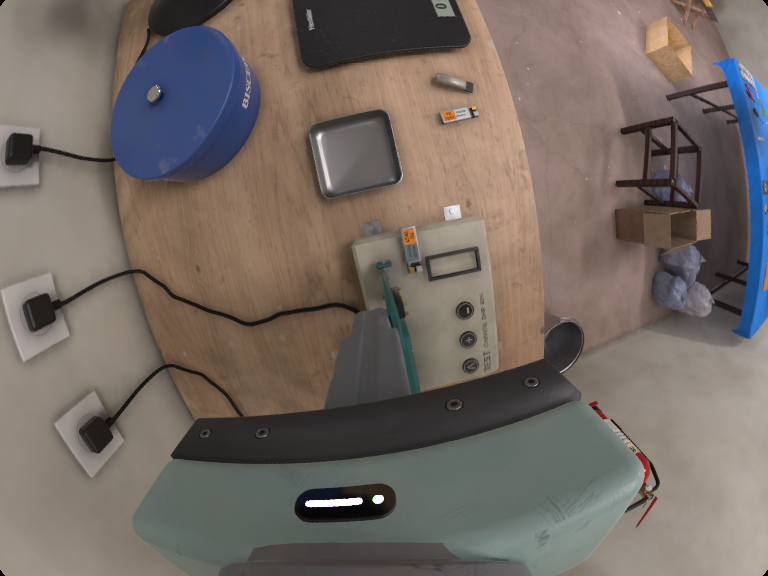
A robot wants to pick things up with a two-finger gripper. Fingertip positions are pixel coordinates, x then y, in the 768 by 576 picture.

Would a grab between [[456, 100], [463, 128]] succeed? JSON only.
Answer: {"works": true}

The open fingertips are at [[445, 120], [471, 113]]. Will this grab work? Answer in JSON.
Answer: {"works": false, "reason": "too_narrow"}

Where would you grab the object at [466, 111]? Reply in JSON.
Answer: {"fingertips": [[451, 102], [464, 129]]}

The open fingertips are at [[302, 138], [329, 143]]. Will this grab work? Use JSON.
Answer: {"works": true}

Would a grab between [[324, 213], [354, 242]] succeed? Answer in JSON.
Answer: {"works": false, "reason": "misses"}

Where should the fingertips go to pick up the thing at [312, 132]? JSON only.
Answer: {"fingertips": [[380, 149], [404, 145]]}

